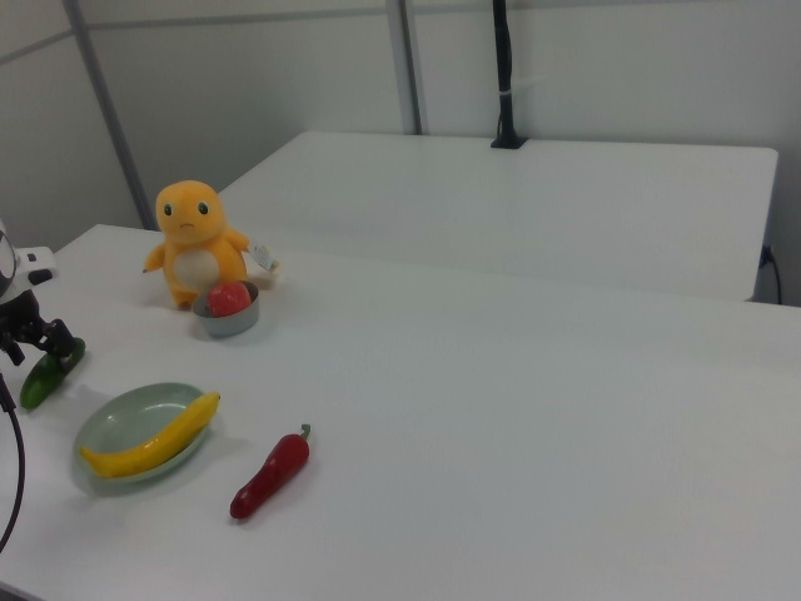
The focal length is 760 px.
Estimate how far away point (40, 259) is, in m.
1.14
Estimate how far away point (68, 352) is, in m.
1.20
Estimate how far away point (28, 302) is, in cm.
115.7
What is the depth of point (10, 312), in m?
1.14
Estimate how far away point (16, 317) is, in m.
1.15
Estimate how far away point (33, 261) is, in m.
1.14
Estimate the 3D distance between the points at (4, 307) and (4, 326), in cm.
3.5
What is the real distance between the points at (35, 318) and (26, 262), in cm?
9.5
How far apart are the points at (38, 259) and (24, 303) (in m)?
0.07
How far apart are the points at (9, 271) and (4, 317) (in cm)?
13.2
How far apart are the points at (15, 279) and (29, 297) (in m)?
0.05
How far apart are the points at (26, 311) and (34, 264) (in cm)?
7.8
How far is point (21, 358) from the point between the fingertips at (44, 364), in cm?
4.3
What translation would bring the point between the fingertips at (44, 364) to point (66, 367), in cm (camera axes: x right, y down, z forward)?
4.8, 0.2, -2.4
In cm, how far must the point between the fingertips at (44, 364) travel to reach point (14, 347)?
5.4
